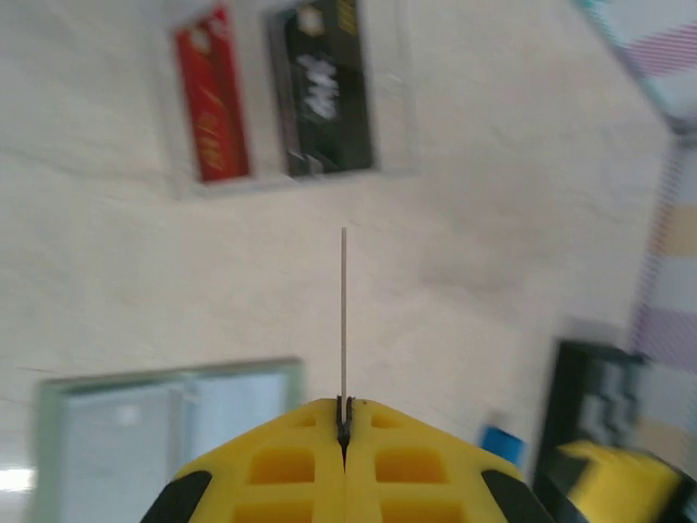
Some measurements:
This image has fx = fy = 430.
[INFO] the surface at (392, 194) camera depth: 34.8 cm
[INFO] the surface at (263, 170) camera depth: 28.2 cm
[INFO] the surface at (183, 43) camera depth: 23.6 cm
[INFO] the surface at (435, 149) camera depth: 37.0 cm
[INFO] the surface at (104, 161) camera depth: 23.0 cm
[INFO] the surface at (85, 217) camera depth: 22.7 cm
